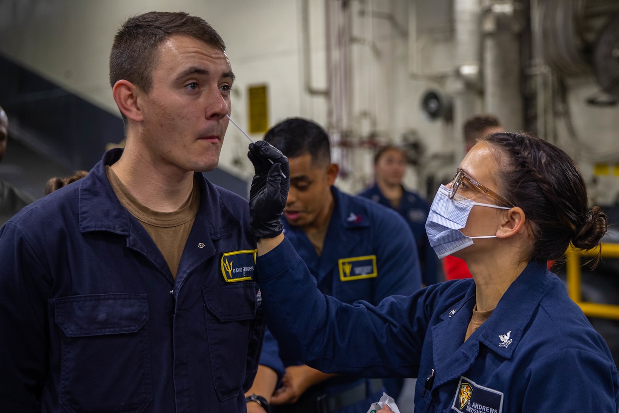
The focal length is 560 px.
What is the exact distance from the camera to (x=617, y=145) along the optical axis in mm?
5859

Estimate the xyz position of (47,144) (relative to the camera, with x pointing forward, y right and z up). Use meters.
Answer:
(9.39, -4.36, 1.02)

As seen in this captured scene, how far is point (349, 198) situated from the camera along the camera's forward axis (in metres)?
2.45

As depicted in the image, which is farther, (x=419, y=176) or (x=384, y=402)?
(x=419, y=176)

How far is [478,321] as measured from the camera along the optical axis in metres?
1.51

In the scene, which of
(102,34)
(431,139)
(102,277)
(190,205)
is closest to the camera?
(102,277)

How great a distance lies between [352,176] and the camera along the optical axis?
7.15 metres

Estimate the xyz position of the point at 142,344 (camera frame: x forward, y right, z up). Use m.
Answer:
(1.32, -0.39, -0.32)

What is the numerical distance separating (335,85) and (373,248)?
5079 millimetres

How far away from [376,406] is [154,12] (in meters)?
1.22

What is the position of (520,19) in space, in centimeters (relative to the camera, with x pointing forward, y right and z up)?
(587, 219, 194)

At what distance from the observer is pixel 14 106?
940cm

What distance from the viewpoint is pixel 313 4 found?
731cm

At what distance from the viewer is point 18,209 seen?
8.55 feet

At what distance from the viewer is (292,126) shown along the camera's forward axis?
95.1 inches

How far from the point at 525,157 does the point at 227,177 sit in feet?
20.9

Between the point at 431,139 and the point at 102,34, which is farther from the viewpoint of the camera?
the point at 102,34

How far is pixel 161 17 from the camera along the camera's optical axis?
1.45 meters

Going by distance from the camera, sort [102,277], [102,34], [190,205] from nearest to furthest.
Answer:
[102,277] → [190,205] → [102,34]

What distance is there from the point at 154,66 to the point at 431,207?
0.85 meters

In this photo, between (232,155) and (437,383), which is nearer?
(437,383)

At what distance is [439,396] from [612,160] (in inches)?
203

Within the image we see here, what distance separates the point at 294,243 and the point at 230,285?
0.88 metres
